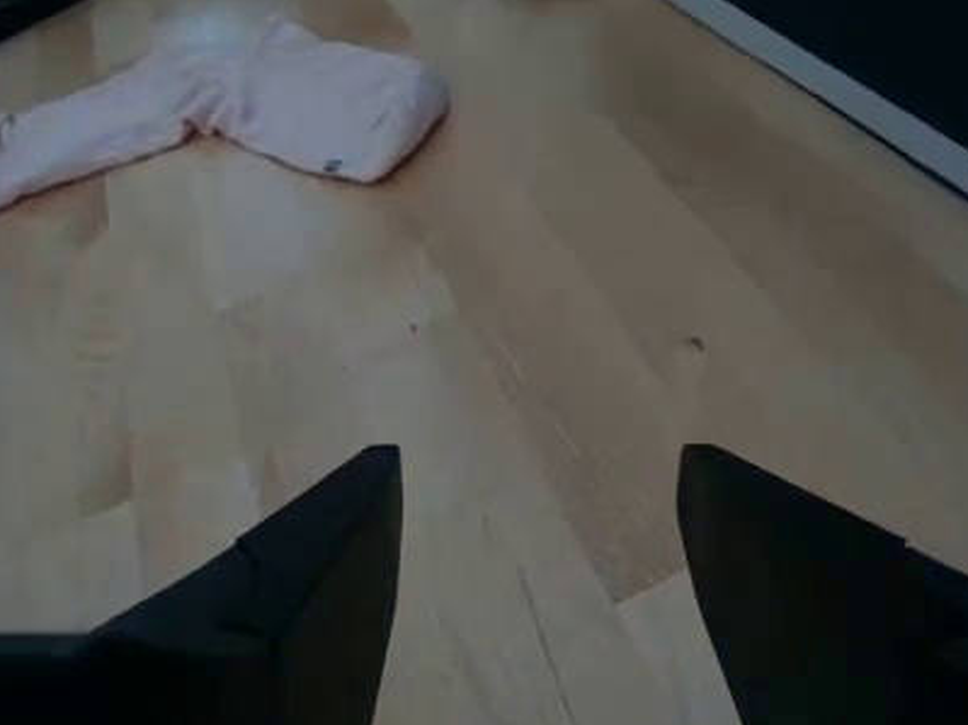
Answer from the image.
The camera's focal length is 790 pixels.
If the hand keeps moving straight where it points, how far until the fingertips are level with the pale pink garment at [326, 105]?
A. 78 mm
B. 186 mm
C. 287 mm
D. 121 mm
C. 287 mm
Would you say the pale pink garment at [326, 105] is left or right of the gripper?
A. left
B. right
A. left
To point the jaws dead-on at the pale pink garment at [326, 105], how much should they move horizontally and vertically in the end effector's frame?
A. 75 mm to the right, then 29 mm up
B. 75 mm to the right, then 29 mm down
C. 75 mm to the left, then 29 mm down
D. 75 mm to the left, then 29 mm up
D. 75 mm to the left, then 29 mm up
